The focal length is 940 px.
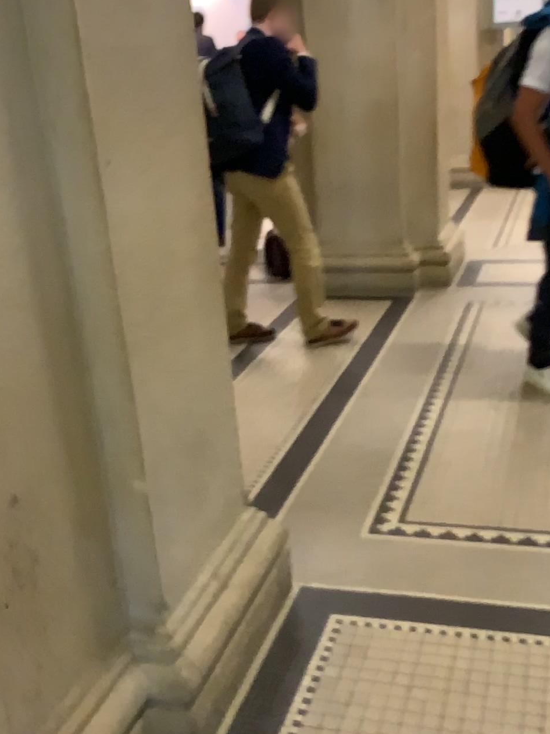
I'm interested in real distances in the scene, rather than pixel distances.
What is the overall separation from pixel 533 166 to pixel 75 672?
104 inches

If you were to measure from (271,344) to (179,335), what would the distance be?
2.71m

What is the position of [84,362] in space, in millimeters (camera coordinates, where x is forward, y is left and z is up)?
(1869, 374, 9)

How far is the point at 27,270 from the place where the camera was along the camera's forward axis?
1.70m

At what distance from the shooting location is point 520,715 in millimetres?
2074

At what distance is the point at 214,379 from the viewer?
2307mm

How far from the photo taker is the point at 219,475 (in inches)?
92.5

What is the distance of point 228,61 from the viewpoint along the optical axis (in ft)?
14.2

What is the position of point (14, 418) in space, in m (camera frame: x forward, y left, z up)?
(1.66, 0.45, -0.09)

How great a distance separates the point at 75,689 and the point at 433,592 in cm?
110

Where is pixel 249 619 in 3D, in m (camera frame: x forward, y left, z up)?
(2.35, 0.06, -0.64)

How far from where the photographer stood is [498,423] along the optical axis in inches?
144

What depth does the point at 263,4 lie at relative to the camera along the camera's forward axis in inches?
178

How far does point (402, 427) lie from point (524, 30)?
158cm

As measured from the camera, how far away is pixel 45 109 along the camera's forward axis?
1.72 m

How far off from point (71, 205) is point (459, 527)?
1.68 meters

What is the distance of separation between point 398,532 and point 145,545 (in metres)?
1.13

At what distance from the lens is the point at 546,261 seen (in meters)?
3.81
